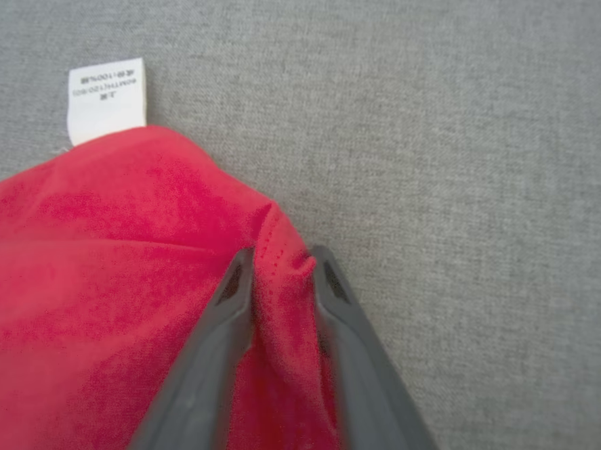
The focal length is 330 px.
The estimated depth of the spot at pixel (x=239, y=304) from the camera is 77 millimetres.
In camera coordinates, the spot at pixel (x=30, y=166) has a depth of 123 millimetres.
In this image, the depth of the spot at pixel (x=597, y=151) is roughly 102 millimetres.
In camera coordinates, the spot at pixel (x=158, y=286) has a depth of 105 millimetres.
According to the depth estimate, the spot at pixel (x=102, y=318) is 103 millimetres from the camera.
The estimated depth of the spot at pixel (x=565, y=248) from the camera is 96 millimetres.
